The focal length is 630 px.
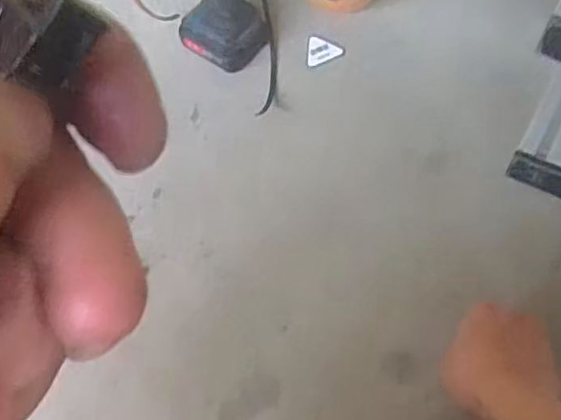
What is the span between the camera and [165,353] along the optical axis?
60.0cm

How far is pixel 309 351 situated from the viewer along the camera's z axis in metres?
0.60

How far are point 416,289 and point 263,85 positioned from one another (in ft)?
0.98

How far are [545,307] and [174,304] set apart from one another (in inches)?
13.93

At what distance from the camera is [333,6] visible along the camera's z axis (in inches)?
30.54

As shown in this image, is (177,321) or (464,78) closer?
(177,321)

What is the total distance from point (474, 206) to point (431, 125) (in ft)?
0.36

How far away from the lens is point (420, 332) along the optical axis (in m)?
0.59

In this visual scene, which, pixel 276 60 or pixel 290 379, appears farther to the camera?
pixel 276 60

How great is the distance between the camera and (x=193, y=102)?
747mm

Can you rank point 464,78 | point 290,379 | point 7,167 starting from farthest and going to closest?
point 464,78
point 290,379
point 7,167

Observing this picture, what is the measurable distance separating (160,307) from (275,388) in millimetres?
139

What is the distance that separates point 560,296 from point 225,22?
44.9cm

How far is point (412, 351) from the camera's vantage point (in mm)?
587

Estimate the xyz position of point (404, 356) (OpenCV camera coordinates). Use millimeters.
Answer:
(117, 137, 587)

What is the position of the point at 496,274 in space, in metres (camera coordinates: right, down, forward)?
(0.209, 0.063, 0.603)

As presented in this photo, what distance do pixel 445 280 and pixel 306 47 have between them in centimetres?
33.1

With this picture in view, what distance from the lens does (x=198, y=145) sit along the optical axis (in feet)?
2.35

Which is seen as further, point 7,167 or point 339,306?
point 339,306

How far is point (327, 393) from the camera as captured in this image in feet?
1.91

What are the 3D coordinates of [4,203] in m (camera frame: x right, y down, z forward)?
(-0.035, -0.001, 0.081)

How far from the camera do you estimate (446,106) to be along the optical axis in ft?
2.30

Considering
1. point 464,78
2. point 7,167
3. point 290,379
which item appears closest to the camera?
point 7,167
